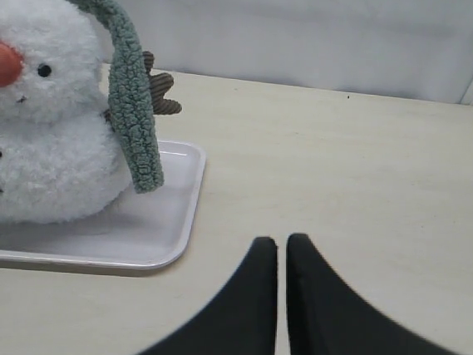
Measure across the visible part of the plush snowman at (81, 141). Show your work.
Physical span: about 16.9 cm
Opposite edges: (81, 10), (81, 218)
Span in pixels = 218 - 10 = 208 px
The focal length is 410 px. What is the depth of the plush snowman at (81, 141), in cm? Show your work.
Distance = focal length * physical span / span in pixels = 410 * 16.9 / 208 = 33.3 cm
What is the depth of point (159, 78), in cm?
34.9
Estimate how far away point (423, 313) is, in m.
0.348
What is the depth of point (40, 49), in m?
0.275
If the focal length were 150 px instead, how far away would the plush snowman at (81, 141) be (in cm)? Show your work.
Distance = focal length * physical span / span in pixels = 150 * 16.9 / 208 = 12.2 cm
